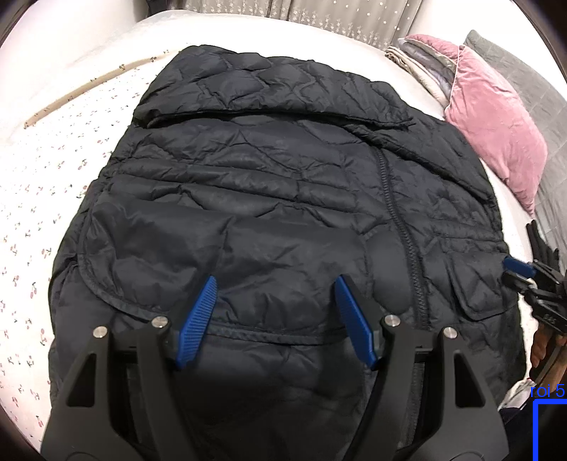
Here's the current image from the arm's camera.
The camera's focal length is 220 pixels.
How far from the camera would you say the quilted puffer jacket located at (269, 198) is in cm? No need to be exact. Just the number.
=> 16
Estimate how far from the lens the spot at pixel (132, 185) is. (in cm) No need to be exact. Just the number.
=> 14
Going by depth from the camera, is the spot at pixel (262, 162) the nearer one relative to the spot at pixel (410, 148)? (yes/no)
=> yes
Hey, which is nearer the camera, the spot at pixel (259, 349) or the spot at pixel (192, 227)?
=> spot at pixel (259, 349)
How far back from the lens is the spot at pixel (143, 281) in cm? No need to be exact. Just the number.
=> 11
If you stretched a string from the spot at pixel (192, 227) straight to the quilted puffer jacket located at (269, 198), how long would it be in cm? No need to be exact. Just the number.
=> 6
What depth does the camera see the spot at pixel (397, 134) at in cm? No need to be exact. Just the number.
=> 24
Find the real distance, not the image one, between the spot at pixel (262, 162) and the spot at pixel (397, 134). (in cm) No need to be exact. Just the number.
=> 20
